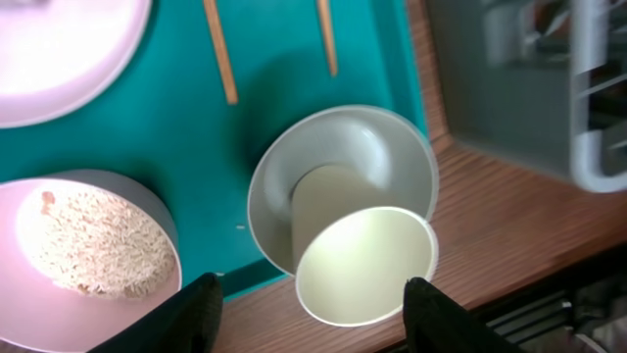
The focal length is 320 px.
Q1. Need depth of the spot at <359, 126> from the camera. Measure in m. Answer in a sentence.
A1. The spot at <359, 126> is at a depth of 0.216 m.

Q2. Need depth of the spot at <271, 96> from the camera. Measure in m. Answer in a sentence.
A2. The spot at <271, 96> is at a depth of 0.208 m.

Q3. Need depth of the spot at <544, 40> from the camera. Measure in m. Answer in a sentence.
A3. The spot at <544, 40> is at a depth of 0.143 m.

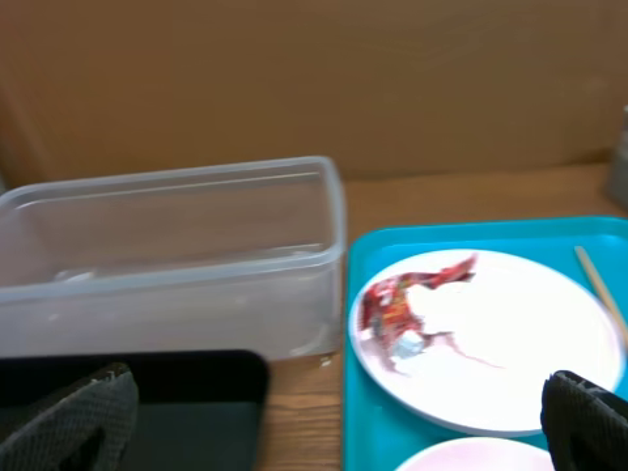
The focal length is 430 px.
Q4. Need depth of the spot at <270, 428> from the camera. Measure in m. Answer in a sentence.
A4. The spot at <270, 428> is at a depth of 0.281 m.

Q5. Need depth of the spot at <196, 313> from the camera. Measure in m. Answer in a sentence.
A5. The spot at <196, 313> is at a depth of 0.291 m.

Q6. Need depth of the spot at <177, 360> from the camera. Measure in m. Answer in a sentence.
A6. The spot at <177, 360> is at a depth of 0.286 m.

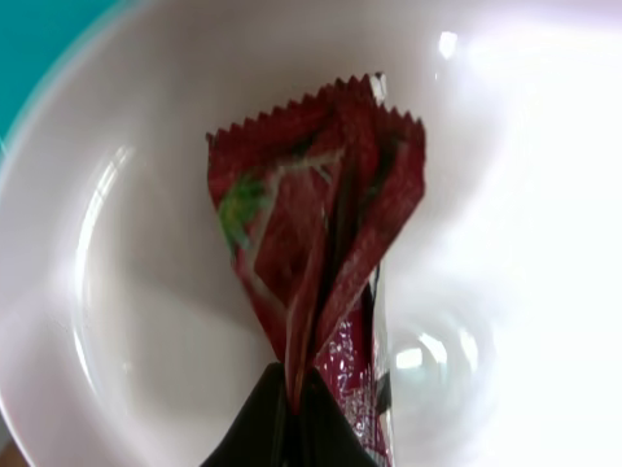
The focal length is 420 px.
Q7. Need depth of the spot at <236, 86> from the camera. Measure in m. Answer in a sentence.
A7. The spot at <236, 86> is at a depth of 0.087 m.

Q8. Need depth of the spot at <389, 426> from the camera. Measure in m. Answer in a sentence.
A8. The spot at <389, 426> is at a depth of 0.114 m.

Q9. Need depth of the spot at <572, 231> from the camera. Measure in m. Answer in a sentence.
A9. The spot at <572, 231> is at a depth of 0.092 m.

